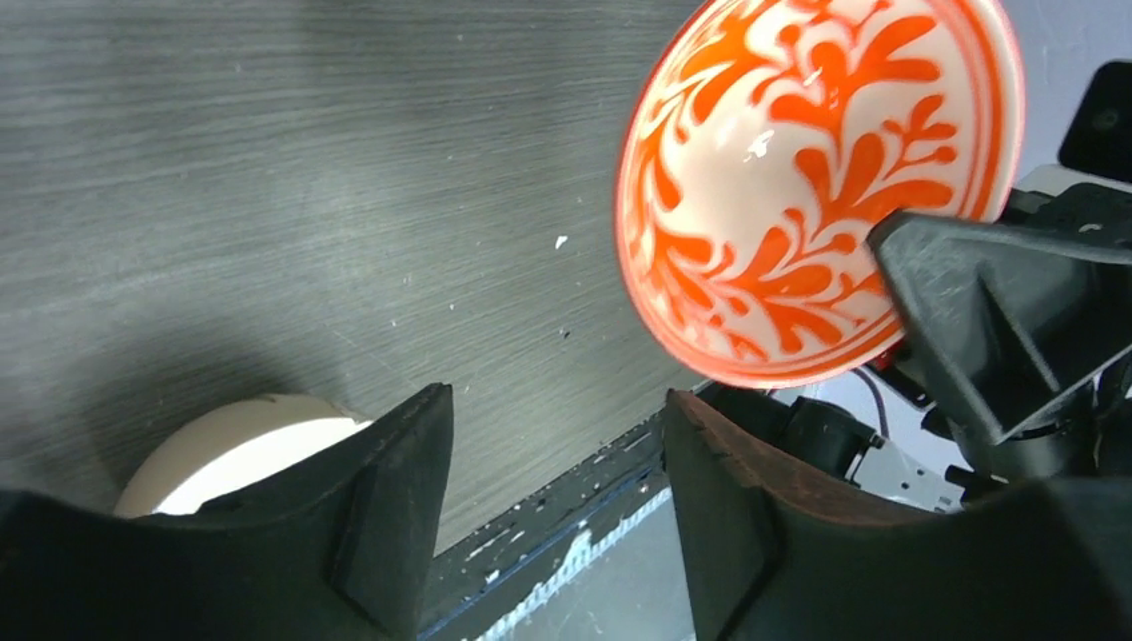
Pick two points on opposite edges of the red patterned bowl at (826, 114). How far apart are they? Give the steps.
Real size: about 10.9 cm
Opposite edges: (616, 193), (1007, 193)
Size in the image = 1007 - 616 = 391 px
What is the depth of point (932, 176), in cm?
17.1
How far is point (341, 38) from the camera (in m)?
0.221
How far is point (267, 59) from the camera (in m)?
0.206
